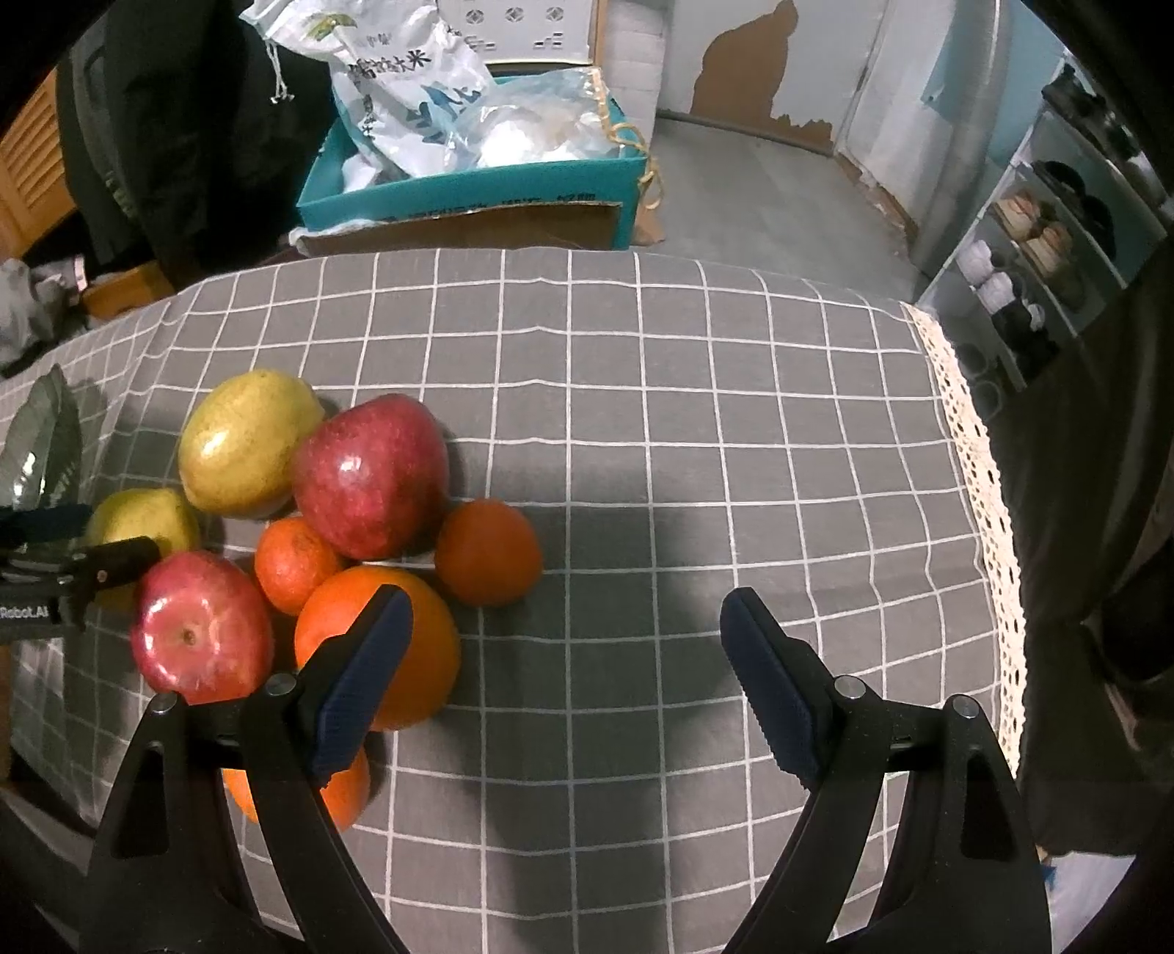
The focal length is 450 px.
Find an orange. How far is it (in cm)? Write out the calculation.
Location: (486, 544)
Edge pixels: (488, 499), (488, 606)
Size in pixels = 606 − 499 = 107 px
Physical size ≈ 4.4 cm
Distance = focal length × physical size / size in pixels = 450 × 4.4 / 107 = 18.5 cm
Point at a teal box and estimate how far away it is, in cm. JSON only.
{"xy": [577, 180], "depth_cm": 37.1}
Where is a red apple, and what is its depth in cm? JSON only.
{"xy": [373, 472], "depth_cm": 15.3}
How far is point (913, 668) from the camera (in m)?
0.17
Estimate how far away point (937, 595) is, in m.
0.18
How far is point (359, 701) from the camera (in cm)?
7.6
